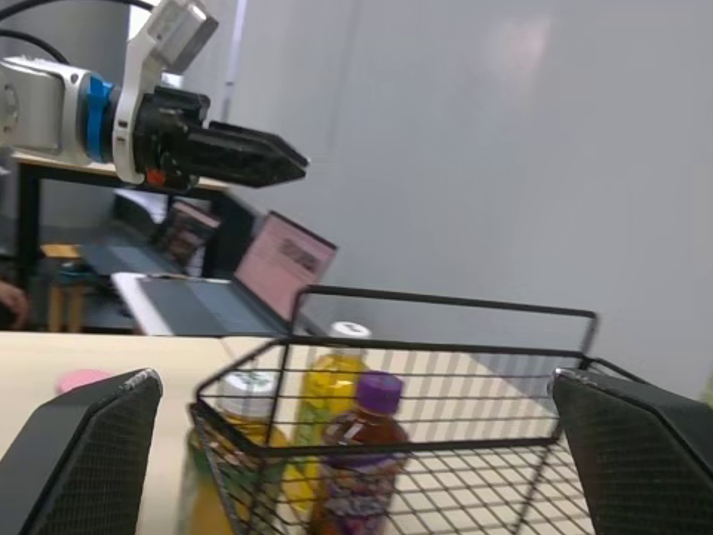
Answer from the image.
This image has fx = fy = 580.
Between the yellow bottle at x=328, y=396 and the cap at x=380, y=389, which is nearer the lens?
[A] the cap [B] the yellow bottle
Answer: A
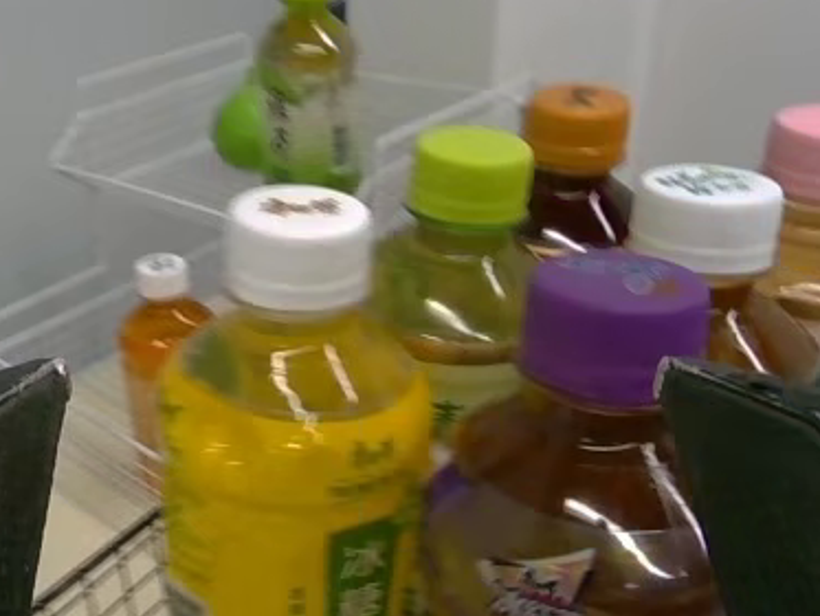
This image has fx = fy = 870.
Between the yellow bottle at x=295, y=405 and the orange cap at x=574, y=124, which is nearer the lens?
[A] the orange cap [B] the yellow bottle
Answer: B
